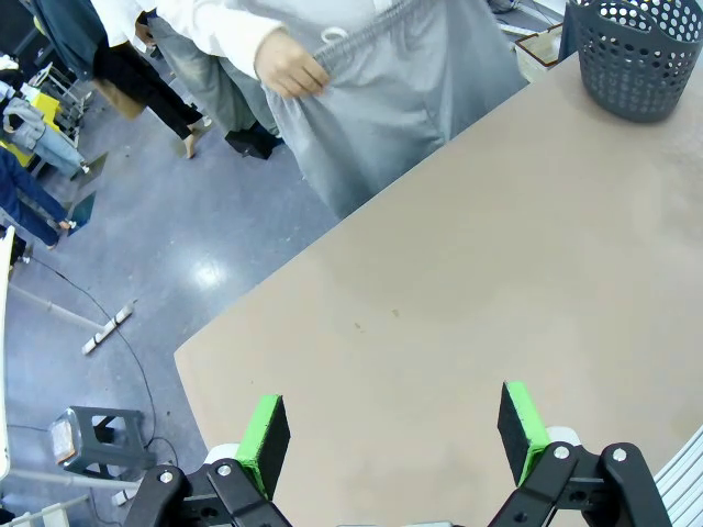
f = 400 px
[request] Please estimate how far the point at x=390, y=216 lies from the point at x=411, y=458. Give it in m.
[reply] 0.36 meters
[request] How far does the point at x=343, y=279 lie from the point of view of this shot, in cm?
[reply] 60 centimeters
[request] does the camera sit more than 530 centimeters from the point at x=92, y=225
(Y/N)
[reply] N
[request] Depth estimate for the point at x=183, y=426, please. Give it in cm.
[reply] 160 centimeters
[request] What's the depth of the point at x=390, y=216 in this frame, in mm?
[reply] 619 millimeters
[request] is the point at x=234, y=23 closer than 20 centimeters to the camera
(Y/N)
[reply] N
